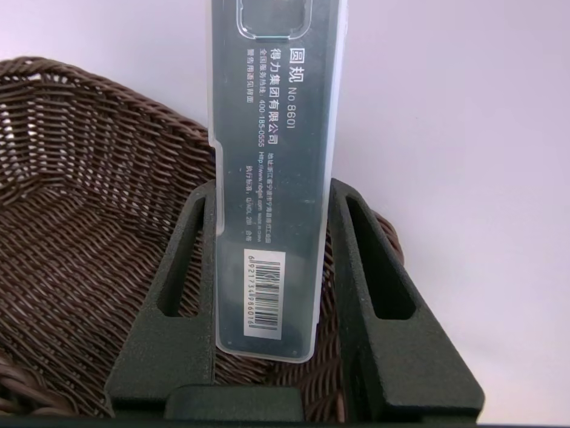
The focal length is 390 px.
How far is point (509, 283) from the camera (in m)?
0.209
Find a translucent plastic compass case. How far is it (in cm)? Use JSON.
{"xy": [277, 28], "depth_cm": 12.0}
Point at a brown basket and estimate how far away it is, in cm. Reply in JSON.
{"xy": [23, 171], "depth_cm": 30.2}
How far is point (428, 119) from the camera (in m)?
0.199
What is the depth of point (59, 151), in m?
0.314
